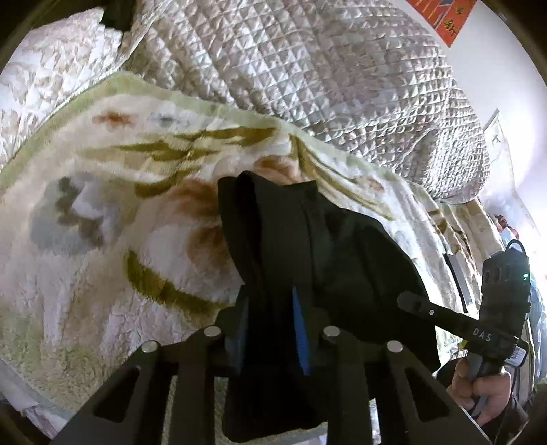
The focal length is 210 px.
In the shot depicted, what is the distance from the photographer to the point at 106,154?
0.160 meters

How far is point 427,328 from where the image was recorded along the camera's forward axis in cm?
13.6

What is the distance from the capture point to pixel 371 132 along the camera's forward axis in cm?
47.2

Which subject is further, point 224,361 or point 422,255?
point 422,255

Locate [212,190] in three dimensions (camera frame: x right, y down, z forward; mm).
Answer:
(-60, -46, 211)

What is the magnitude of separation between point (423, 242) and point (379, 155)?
0.302 meters

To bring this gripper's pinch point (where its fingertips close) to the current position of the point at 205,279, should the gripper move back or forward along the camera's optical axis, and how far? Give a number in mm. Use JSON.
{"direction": "forward", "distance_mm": 19}

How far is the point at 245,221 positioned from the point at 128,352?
117 mm

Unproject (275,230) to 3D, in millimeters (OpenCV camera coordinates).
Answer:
(3, -3, 141)

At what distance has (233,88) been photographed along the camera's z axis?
0.354 meters

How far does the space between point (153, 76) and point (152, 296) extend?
1.441 ft

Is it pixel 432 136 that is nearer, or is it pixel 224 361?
pixel 224 361

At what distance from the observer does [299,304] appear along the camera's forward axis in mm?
98

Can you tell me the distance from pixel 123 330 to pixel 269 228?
0.120 m

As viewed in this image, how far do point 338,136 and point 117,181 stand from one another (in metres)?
0.488

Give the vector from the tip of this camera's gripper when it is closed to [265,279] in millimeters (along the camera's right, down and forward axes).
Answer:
(-2, -10, -12)

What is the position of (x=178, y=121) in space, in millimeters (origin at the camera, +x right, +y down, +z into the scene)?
(-135, -168, 257)

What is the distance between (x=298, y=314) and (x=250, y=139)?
28.3 centimetres

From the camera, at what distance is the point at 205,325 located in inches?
5.01

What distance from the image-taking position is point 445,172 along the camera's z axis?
0.577 metres

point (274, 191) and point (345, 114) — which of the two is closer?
point (274, 191)

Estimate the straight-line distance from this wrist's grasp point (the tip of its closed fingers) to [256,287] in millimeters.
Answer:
19

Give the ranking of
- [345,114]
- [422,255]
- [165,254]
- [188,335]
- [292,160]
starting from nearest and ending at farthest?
[188,335], [165,254], [292,160], [422,255], [345,114]

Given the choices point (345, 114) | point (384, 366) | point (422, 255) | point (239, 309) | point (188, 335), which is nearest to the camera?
point (384, 366)

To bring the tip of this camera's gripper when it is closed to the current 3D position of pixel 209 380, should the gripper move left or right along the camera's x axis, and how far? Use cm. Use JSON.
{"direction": "left", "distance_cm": 1.9}

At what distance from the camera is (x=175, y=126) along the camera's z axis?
245mm

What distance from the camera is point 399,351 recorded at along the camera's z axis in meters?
0.060
